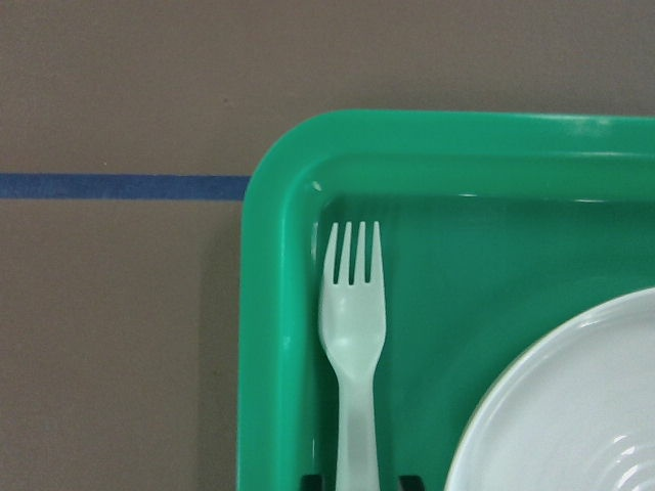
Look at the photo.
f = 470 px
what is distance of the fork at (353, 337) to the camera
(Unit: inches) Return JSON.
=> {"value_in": 6.7}
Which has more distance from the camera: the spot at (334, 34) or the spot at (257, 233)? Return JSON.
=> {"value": "spot at (334, 34)"}
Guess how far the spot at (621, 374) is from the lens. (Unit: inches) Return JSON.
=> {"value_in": 6.9}
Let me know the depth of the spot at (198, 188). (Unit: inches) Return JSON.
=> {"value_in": 7.4}
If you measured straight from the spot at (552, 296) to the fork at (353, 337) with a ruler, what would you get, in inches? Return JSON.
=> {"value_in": 3.2}
